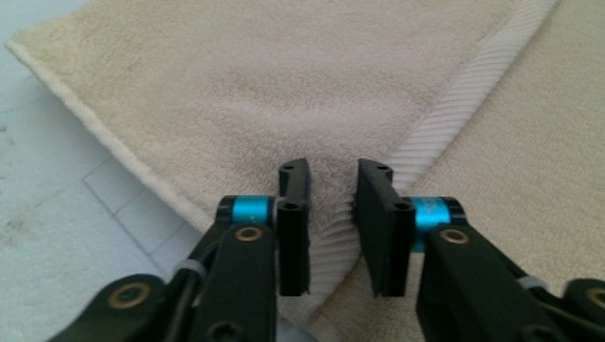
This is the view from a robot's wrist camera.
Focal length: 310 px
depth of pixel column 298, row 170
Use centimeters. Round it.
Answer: Roughly 9 cm.
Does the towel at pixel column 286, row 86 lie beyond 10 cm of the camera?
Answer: yes
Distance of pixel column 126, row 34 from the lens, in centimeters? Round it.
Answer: Around 15 cm.
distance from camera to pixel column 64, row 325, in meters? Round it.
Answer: Its depth is about 0.10 m.
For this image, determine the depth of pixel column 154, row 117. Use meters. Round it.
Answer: Depth: 0.12 m.
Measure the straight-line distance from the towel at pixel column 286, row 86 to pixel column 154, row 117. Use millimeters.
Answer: 55 mm
